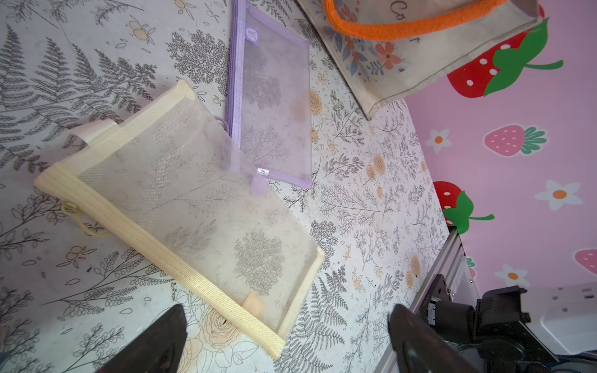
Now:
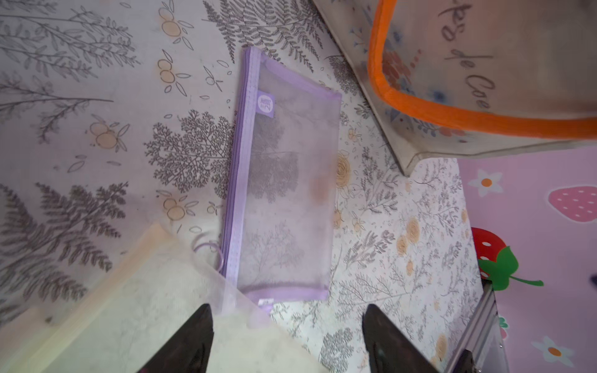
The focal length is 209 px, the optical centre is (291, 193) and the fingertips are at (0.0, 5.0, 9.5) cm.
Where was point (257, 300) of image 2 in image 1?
[256, 167]
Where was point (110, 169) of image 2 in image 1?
[144, 54]
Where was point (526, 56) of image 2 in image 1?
out of view
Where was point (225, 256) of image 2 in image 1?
[229, 134]
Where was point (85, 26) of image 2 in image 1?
out of view
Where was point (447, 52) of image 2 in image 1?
out of view
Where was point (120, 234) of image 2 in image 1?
[152, 98]
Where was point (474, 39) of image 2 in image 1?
out of view
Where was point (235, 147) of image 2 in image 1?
[231, 60]
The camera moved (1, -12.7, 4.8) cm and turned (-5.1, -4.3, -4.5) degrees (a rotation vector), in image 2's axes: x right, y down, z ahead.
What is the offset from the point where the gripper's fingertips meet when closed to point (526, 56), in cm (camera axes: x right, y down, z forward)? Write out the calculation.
Match in image 1: out of view, so can't triangulate
Depth ≈ 13.0 cm
Right of the camera ≈ 14.6 cm
Down from the camera ≈ -8.0 cm
Offset = (right, down, depth) - fingertips = (14.6, -8.0, 13.0) - (0.0, 5.0, 9.5) = (14.6, -13.0, 3.5) cm
Would the fingertips close on that exact spot? no
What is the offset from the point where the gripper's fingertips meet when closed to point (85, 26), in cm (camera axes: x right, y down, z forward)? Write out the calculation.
Match in image 1: out of view, so can't triangulate
Depth ≈ 13.3 cm
Right of the camera ≈ -13.1 cm
Down from the camera ≈ -10.0 cm
Offset = (right, down, depth) - fingertips = (-13.1, -10.0, 13.3) - (0.0, 5.0, 9.5) = (-13.1, -15.0, 3.8) cm
Would the fingertips close on that exact spot? no
